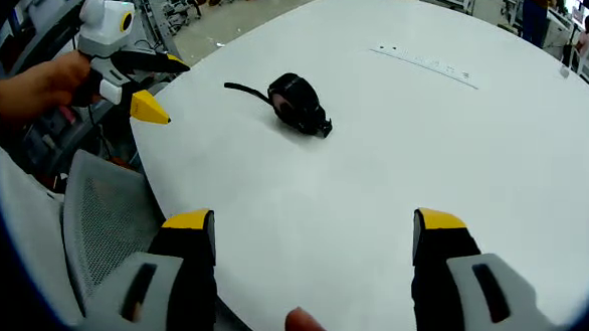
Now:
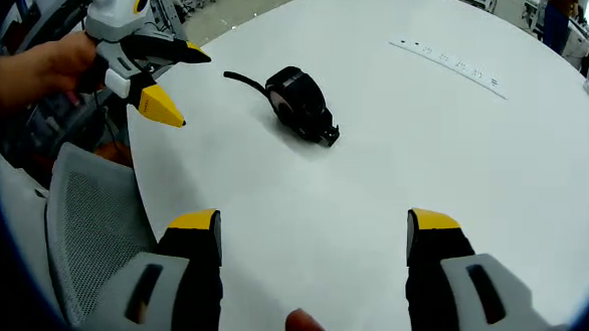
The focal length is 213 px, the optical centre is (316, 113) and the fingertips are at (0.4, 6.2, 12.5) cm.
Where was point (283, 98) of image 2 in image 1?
[285, 98]
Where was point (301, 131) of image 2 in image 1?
[300, 125]
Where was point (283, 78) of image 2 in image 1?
[284, 83]
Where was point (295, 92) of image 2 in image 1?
[293, 93]
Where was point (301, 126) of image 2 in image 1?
[299, 121]
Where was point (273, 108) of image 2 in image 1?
[275, 108]
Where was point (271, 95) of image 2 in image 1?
[274, 97]
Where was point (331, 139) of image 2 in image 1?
[326, 131]
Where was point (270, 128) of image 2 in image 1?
[272, 126]
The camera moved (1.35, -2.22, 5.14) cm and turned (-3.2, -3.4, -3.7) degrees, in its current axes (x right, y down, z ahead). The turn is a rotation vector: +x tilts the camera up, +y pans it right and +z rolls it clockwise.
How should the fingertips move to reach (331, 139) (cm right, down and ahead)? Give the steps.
In image 1: (326, 131)
Lens distortion: small
Without the rotation = (326, 131) rotated by (3.2, 3.4, 3.7) degrees = (338, 120)
Shift in y = 120 − 139 = -19 px
Pixels from centre = 120 − 113 = 7 px
Depth = (focal length × move down − pixels from centre × move ahead) / shift = (213 × (-2.22) − 7 × 5.14) / (-19) = (-472.86 − 35.98) / (-19) = -508.84 / (-19) = 26.8 cm
Right of the camera = (x − centre x) × depth / focal length = (331 − 316) × 26.8 / 213 = 1.9 cm
Down from the camera = (y − centre y) × depth / focal length = (139 − 113) × 26.8 / 213 = 3.3 cm
From the fingertips = (right, down, depth) − fingertips = (1.9, 3.3, 26.8) − (0.4, 6.2, 12.5) = (1.5, -2.9, 14.3) cm
Is that point where the fingertips would close? no
